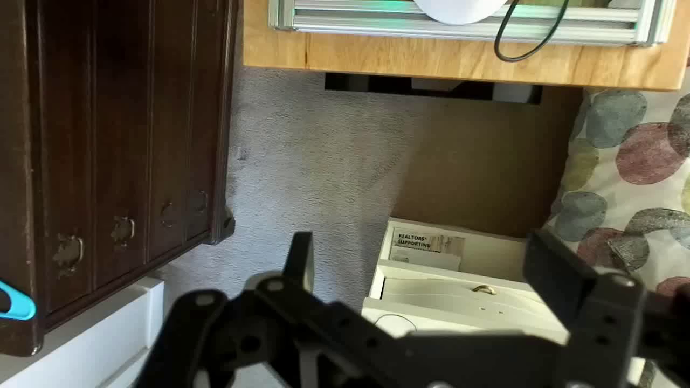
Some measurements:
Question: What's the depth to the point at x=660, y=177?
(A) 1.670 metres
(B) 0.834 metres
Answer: B

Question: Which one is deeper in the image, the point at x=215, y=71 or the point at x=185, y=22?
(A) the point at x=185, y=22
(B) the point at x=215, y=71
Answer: B

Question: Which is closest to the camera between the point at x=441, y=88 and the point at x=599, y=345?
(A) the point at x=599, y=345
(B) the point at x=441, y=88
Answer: A

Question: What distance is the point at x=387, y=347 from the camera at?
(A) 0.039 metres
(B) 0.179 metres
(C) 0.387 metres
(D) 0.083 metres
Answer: D

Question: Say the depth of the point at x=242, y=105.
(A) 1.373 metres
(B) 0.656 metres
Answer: A

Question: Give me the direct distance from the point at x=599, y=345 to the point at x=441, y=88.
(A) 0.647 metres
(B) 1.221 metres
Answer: B

